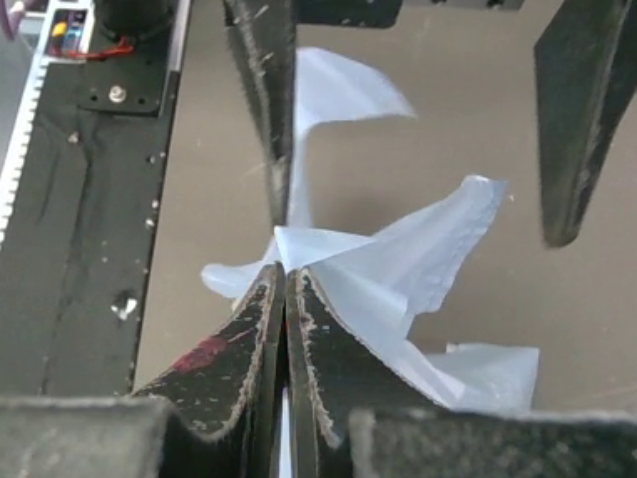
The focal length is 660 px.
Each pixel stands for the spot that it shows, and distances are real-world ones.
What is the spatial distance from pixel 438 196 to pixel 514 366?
144mm

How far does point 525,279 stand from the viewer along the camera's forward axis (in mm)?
518

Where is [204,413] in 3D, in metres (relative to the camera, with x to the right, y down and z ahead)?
(-0.013, 0.019, 0.073)

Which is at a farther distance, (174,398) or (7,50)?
(7,50)

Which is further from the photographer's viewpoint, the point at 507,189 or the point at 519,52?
the point at 519,52

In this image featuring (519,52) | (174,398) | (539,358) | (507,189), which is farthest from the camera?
(519,52)

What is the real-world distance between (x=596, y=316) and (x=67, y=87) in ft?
1.537

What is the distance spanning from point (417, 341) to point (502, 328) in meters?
0.067

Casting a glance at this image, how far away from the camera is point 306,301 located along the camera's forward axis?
0.119 metres

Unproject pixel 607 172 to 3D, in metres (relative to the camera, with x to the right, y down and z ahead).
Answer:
(0.244, -0.056, 0.555)

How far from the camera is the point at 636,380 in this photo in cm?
49.7

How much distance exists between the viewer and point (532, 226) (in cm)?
53.4

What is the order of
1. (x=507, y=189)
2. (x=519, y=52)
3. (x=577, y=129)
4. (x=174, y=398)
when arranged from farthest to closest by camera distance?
1. (x=519, y=52)
2. (x=507, y=189)
3. (x=577, y=129)
4. (x=174, y=398)

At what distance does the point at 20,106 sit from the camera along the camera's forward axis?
0.538 m

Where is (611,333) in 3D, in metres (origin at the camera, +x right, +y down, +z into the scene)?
(0.222, 0.071, 0.507)

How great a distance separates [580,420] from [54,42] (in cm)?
61.1

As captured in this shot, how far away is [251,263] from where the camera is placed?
509 mm

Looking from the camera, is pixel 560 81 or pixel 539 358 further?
pixel 539 358

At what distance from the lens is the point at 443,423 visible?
0.034m

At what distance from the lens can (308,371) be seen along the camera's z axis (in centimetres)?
9.0

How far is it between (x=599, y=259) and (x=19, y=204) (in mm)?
461

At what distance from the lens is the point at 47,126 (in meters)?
0.532

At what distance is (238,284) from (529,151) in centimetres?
27.0
